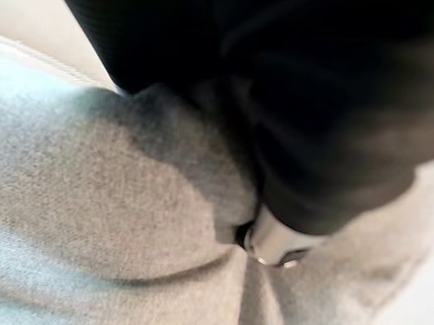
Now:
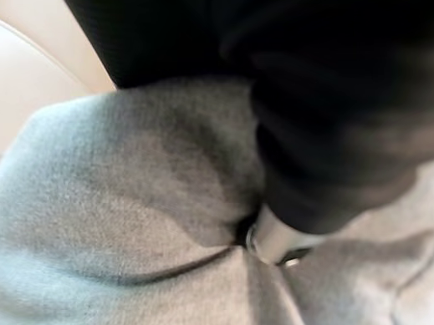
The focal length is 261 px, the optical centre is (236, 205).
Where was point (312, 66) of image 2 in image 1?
on the gripper
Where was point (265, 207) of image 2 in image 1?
on the gripper
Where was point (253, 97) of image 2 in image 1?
on the gripper
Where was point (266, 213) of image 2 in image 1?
on the gripper
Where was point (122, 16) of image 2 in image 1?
on the gripper
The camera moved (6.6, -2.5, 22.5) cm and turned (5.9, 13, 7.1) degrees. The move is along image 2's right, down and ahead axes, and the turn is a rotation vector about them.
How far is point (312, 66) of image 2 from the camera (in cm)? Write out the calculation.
Same point in image 1: it moves with the camera, so can't triangulate
Depth: about 5.0 cm
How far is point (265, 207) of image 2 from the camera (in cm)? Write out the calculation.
Same point in image 1: it moves with the camera, so can't triangulate
Depth: about 8.3 cm
